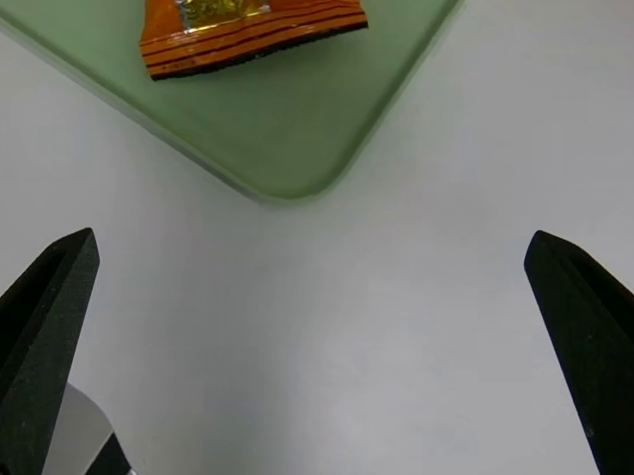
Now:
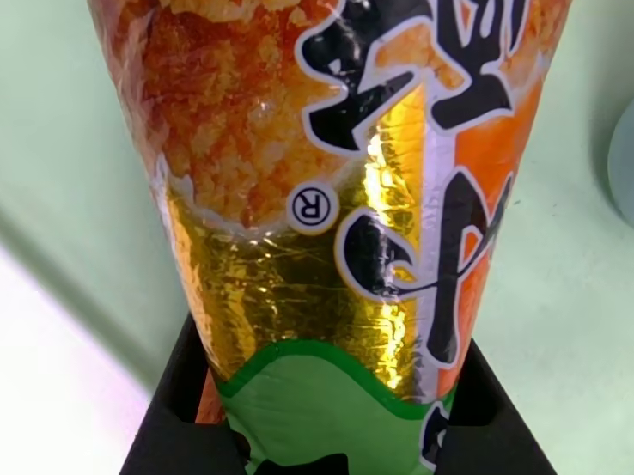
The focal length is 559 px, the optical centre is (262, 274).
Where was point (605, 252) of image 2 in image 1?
out of view
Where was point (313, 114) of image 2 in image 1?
out of view
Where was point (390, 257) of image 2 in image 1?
moved
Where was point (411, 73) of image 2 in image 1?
out of view
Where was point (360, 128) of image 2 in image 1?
out of view
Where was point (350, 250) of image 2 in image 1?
moved
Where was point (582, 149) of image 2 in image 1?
out of view
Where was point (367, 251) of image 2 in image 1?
moved
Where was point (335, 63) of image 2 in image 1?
out of view
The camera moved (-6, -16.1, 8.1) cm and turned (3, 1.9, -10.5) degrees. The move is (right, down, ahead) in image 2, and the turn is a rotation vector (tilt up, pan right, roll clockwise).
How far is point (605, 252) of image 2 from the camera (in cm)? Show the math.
Match in image 1: out of view, so can't triangulate
Depth ≈ 21.0 cm
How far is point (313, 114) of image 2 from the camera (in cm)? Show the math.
Match in image 1: out of view, so can't triangulate
Depth ≈ 6.0 cm
